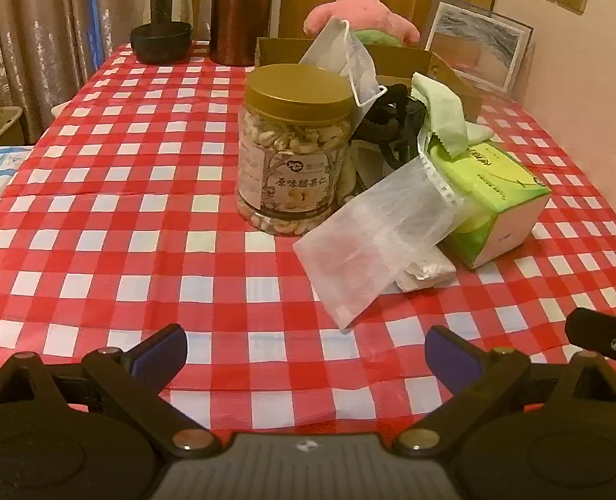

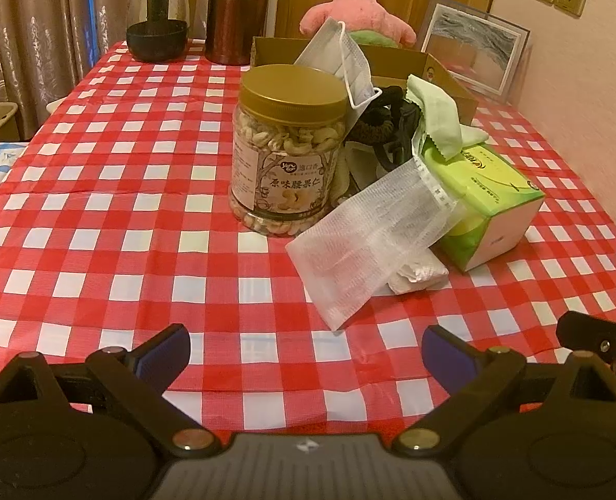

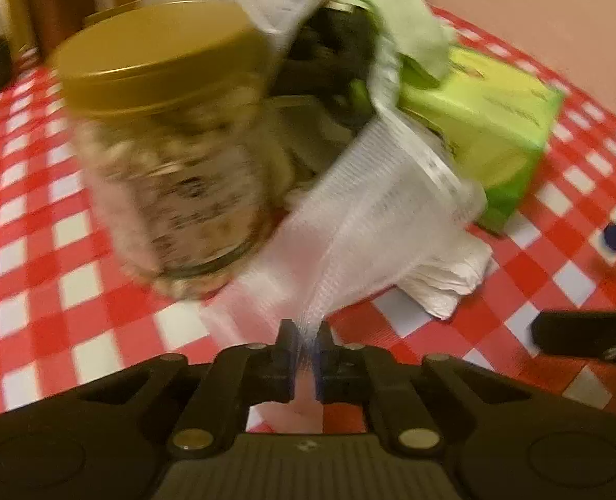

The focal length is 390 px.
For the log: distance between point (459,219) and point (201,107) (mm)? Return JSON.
{"answer_mm": 121}

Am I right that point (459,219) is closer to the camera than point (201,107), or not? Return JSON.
{"answer": false}

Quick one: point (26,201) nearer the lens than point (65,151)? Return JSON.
{"answer": true}

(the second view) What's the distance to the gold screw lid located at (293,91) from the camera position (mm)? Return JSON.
{"answer_mm": 290}

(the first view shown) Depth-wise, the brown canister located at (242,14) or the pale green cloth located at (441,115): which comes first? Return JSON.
{"answer": "pale green cloth"}

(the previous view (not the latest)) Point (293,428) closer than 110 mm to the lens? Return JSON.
{"answer": false}

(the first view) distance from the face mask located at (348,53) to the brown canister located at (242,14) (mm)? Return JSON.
{"answer_mm": 412}

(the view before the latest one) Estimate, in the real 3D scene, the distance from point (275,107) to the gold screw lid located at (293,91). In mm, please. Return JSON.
{"answer_mm": 24}

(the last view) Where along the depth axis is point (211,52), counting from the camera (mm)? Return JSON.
{"answer_mm": 123}

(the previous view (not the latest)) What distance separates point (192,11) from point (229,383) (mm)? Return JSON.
{"answer_mm": 1192}

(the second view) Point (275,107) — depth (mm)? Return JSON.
{"answer_mm": 280}

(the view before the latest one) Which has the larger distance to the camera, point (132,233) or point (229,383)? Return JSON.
{"answer": "point (132,233)"}

